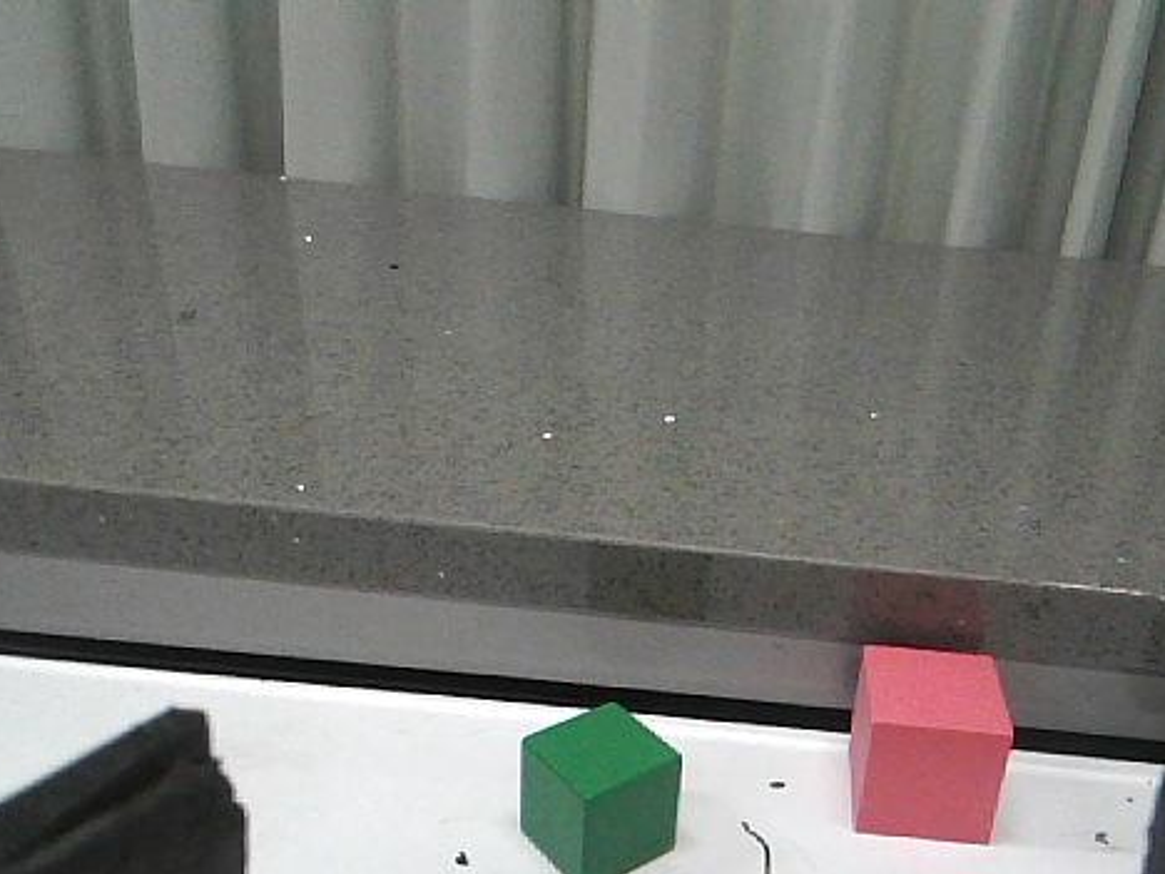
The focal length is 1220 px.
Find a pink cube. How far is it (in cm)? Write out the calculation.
Position in the image: (929, 728)
Opposite edges: (923, 835), (939, 654)
Size in pixels = sqrt((939 - 923)^2 + (835 - 654)^2) = 182 px
Physical size ≈ 7.9 cm
Distance = focal length * physical size / size in pixels = 1220 * 7.9 / 182 = 53.0 cm
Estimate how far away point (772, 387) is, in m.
0.749
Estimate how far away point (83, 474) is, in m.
0.568
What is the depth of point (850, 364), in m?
0.793
